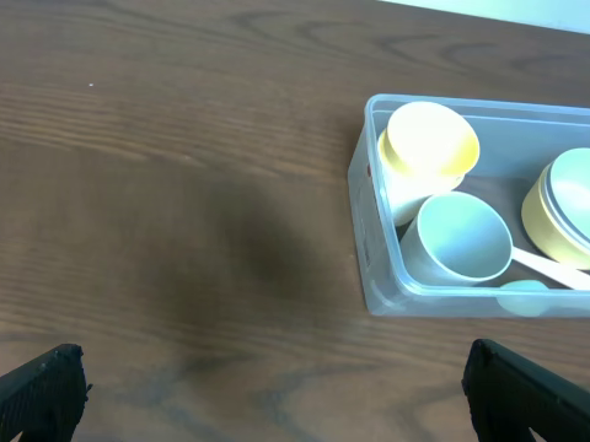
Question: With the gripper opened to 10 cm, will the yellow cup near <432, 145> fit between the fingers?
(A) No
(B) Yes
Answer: B

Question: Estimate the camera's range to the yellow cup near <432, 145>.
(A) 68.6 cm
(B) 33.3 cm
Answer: B

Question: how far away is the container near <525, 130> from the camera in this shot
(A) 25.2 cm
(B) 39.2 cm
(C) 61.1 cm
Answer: B

